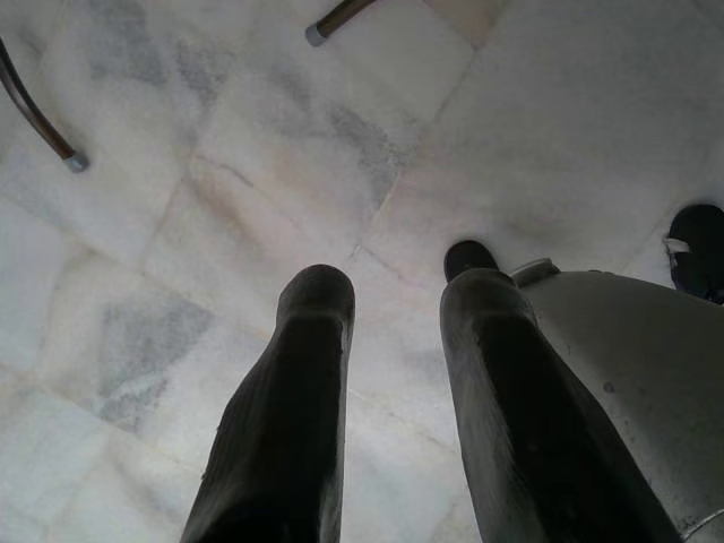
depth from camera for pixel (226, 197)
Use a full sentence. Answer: The depth of pixel (226, 197) is 64.0 cm.
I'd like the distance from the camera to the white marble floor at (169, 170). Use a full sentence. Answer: The white marble floor at (169, 170) has a depth from the camera of 65.1 cm.
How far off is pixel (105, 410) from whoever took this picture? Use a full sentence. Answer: From the look of it, pixel (105, 410) is 70.8 cm from the camera.
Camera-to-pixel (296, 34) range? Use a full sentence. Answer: In camera coordinates, pixel (296, 34) has a depth of 61.5 cm.
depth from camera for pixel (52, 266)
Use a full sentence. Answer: The photo places pixel (52, 266) at a depth of 68.9 cm.
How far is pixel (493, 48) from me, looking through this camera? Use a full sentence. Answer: Pixel (493, 48) has a depth from the camera of 58.2 cm.
